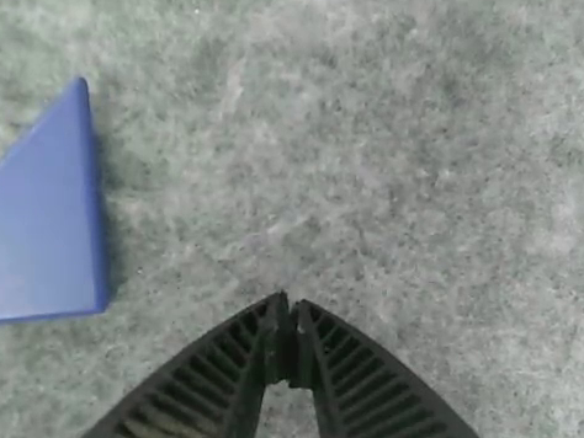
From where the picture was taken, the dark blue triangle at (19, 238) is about 11.3 centimeters away.
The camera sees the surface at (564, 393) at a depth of 14.2 centimeters.
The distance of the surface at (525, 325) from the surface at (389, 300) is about 3.7 centimeters.
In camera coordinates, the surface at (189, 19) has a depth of 12.6 centimeters.
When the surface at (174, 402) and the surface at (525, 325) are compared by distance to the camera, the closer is the surface at (174, 402).
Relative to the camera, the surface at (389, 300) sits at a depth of 13.4 centimeters.
